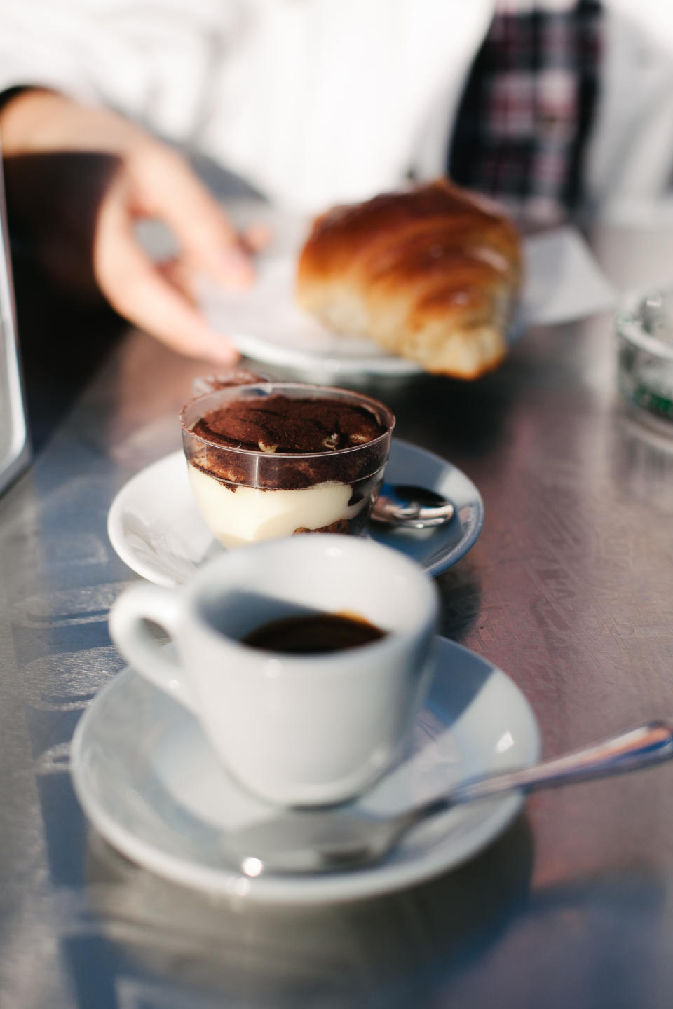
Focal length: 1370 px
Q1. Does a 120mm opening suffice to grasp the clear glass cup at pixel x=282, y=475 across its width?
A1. Yep.

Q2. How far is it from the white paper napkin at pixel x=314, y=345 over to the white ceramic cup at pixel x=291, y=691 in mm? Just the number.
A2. 333

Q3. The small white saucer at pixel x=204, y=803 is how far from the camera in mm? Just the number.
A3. 330

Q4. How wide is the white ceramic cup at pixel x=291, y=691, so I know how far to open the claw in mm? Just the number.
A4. 75

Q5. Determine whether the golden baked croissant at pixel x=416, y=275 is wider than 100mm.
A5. Nope.

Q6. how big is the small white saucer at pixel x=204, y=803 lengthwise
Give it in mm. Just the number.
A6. 111

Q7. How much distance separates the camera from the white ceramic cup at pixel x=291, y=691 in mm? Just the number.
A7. 307

